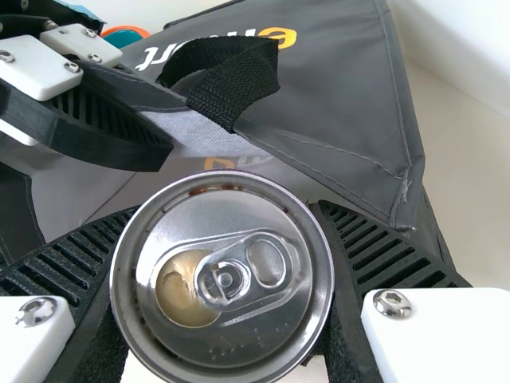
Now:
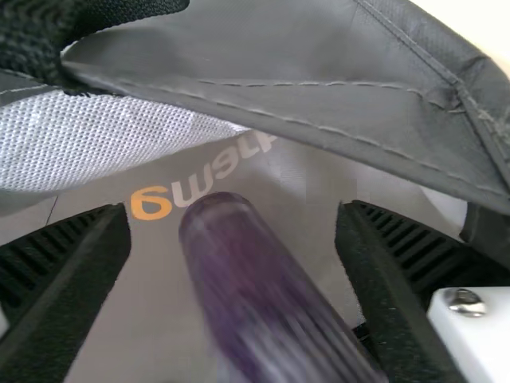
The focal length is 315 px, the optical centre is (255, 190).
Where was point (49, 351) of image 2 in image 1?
on the gripper
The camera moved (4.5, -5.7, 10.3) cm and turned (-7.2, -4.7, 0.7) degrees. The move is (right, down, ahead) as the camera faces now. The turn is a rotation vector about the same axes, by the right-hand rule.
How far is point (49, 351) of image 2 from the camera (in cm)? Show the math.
In image 1: it moves with the camera, so can't triangulate
Estimated depth ≈ 6.8 cm
